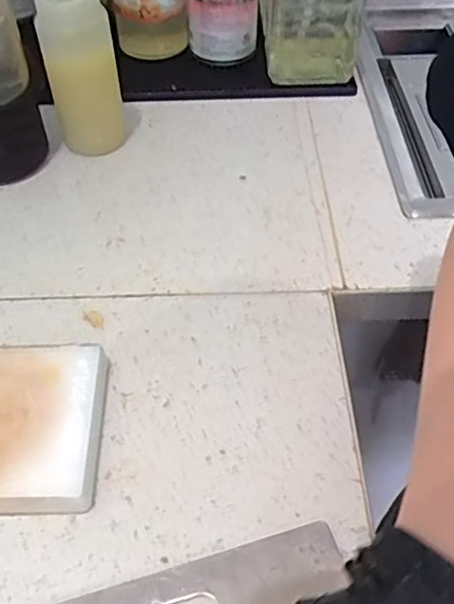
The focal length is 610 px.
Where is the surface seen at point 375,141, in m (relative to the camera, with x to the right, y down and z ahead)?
(0.158, -0.171, 0.651)

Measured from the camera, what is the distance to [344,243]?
1.836ft

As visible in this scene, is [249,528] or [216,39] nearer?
[249,528]

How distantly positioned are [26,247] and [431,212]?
14.91 inches

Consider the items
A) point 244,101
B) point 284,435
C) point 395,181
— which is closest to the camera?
point 284,435

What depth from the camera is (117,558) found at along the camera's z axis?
37.9 cm

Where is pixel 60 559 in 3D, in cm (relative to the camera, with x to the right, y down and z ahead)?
(-10.4, 16.1, 37.9)

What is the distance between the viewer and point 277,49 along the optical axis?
0.669 metres

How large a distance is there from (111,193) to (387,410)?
1.298 ft

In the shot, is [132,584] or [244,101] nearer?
[132,584]

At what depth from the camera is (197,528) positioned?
1.286ft

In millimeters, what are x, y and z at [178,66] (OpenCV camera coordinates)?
(-58, -278, 724)

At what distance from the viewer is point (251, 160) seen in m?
0.630

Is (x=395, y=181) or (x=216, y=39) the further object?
(x=216, y=39)

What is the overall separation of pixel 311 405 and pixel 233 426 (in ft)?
0.198

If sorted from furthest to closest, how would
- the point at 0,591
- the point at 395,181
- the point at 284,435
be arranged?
the point at 395,181 → the point at 284,435 → the point at 0,591

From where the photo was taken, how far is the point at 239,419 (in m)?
0.444

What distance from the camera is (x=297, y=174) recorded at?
0.620 metres

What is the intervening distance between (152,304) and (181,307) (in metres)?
0.025

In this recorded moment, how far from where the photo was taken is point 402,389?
2.224 feet

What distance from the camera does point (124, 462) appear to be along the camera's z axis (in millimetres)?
422

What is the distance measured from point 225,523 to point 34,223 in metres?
0.336

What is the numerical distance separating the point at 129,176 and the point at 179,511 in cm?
35.3
